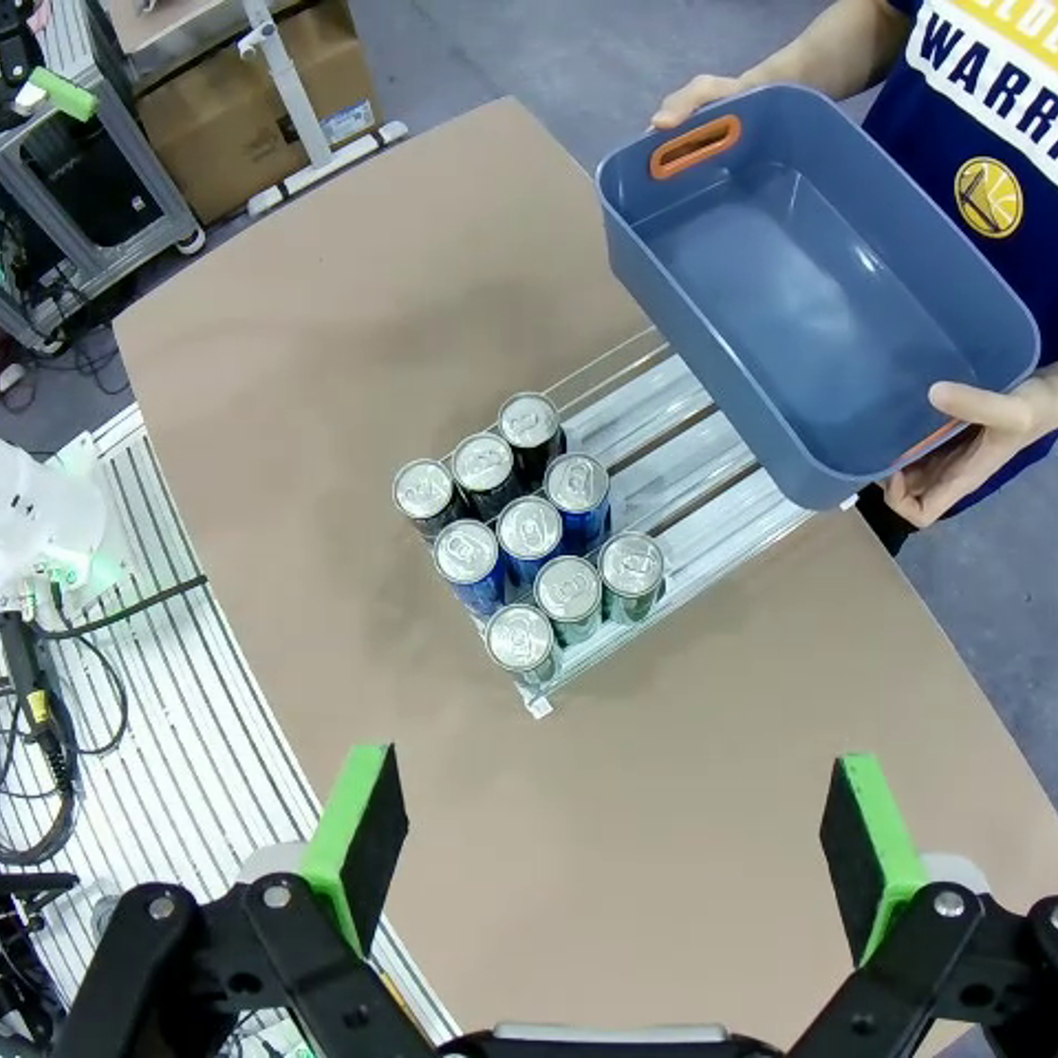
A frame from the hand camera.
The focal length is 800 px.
How wide should I open the fingers to get around the blue beverage can at 530,523?
Answer: 46 millimetres.
How far off is the blue beverage can at 530,523 from whoever took this picture?
Answer: 619 millimetres.
